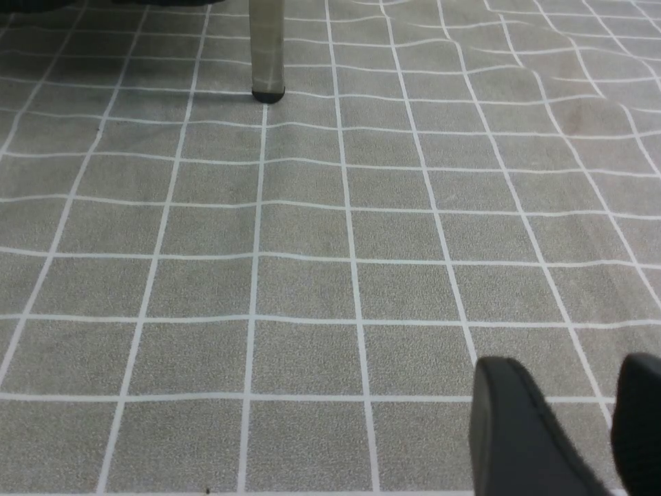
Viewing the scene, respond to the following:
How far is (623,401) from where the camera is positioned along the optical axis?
0.107 meters

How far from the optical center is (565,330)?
282 mm

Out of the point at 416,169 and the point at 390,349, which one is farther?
the point at 416,169

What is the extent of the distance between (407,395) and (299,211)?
0.389ft

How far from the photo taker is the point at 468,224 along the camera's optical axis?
12.93 inches

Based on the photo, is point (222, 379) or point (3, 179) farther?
point (3, 179)

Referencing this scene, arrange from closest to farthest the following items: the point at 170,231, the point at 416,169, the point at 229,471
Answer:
the point at 229,471 < the point at 170,231 < the point at 416,169

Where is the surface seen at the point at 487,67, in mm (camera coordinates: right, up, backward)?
(113, 129, -453)

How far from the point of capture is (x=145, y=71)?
0.417 meters

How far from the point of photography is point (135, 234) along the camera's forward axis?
1.005 feet

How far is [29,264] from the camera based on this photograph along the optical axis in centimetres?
28.7

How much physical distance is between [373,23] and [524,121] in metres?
0.157

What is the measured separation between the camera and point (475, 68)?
1.476 feet

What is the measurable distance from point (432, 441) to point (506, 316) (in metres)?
0.076

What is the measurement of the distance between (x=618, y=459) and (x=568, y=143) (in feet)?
1.025

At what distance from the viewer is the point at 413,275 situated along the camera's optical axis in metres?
0.298

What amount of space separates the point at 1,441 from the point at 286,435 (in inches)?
4.05

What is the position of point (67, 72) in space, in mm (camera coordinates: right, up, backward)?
(-172, 114, -409)

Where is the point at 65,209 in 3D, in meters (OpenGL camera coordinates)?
(-0.134, 0.019, -0.315)

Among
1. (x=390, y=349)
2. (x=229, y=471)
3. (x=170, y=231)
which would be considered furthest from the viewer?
(x=170, y=231)

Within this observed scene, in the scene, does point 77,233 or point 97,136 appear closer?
point 77,233

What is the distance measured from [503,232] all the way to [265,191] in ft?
0.418

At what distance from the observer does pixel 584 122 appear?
408 millimetres
